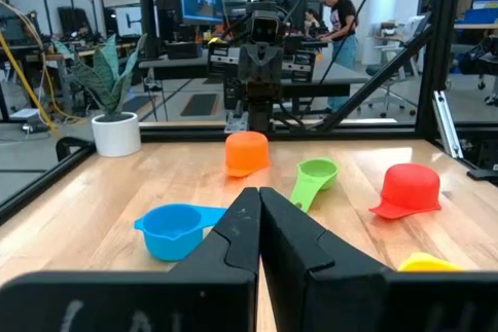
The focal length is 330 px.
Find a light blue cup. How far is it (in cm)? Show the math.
Location: (174, 223)
Edge pixels: (147, 248), (208, 206)
Size in pixels = √((208 − 147)² + (248 − 206)²) = 74 px
Actual size ≈ 8.5 cm
Distance from the camera = focal length × actual size / size in pixels = 330 × 8.5 / 74 = 37.9 cm
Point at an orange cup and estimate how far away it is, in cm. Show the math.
Location: (247, 143)
Edge pixels: (246, 131), (248, 173)
Size in pixels = √((248 − 246)² + (173 − 131)²) = 42 px
Actual size ≈ 7.8 cm
Distance from the camera = focal length × actual size / size in pixels = 330 × 7.8 / 42 = 61.3 cm
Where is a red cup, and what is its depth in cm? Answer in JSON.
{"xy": [412, 184], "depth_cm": 45.2}
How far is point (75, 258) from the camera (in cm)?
38.7
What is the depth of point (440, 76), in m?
0.68
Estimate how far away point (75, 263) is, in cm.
37.9
